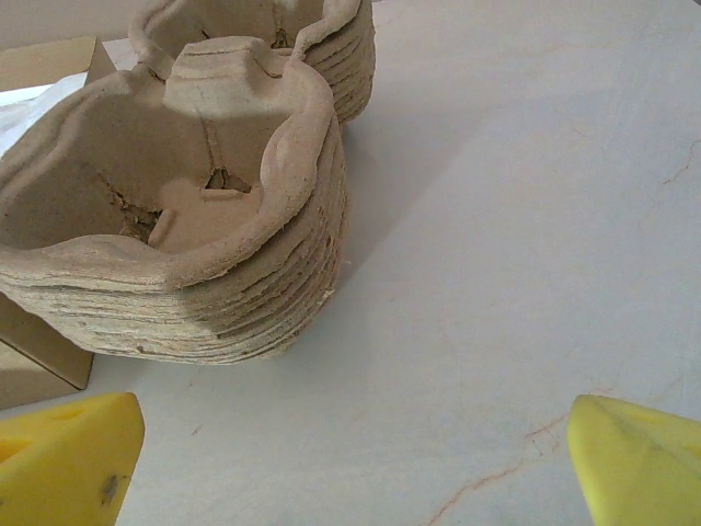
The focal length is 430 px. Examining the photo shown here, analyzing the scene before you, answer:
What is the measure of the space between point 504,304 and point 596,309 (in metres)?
0.036

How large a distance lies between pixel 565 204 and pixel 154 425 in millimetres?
207

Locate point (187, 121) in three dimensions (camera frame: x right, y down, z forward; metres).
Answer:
(-0.062, -0.055, 0.166)

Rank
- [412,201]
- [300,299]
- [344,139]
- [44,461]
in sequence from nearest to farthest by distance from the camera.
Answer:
[44,461] < [300,299] < [412,201] < [344,139]

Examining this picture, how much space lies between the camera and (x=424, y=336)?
17.4 cm

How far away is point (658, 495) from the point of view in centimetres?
6.8

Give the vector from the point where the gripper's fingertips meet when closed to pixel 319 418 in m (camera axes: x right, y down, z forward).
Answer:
(-0.012, 0.023, 0.064)

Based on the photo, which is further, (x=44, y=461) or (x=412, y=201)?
(x=412, y=201)

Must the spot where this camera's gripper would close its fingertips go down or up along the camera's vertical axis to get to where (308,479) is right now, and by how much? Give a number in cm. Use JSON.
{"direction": "down", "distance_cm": 4.0}

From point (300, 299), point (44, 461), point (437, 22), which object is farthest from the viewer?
point (437, 22)

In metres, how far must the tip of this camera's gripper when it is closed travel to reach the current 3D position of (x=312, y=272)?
0.046

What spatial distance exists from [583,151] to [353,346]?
167 millimetres

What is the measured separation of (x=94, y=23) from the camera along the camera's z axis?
1.286ft

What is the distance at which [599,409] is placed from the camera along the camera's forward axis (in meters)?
0.083

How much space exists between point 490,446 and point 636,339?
0.072m

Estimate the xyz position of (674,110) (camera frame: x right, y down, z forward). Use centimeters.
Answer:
(18.7, -8.8, 24.4)

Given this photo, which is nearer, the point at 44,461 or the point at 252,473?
the point at 44,461

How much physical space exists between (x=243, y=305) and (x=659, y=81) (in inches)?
11.51

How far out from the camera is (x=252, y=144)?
16.7 cm

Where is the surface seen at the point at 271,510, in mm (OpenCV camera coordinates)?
(-26, 82, 141)

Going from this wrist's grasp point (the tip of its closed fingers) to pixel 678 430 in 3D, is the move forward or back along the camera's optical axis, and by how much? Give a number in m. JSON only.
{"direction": "back", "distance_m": 0.020}

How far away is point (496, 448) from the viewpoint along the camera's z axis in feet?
0.475

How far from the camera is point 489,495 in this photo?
5.37 inches

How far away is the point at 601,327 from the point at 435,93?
0.599 ft

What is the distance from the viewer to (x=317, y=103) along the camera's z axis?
0.448 ft

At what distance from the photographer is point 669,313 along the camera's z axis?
0.168 m

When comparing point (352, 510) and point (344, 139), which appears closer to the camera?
point (352, 510)
